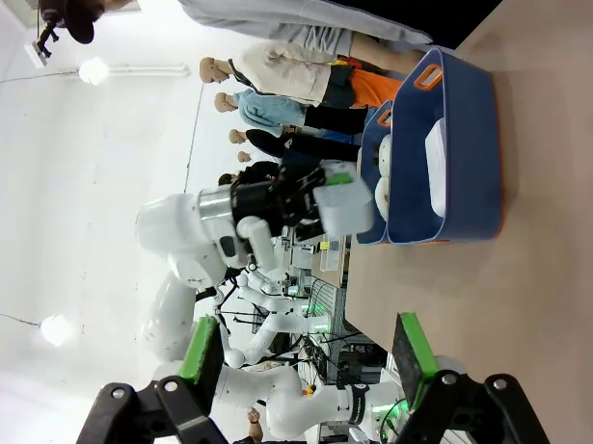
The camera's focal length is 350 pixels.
Input: From this vantage point, how far off is the spot at pixel (547, 331)? Roughly is fine.
Output: 29 cm
Input: From the camera, how far is the spot at pixel (27, 124)? Roughly is fine.
Output: 388 cm
Input: Identify whichever of the spot at pixel (34, 196) and the spot at pixel (361, 93) lies farther from the camera.
Output: the spot at pixel (34, 196)
Input: Tell me how far into the scene the spot at pixel (71, 150) sits, measured from the camera. Roughly is fine.
Output: 407 cm
Input: I'd like the distance from the camera to the spot at pixel (253, 107). Roughly is fine.
Output: 241 cm
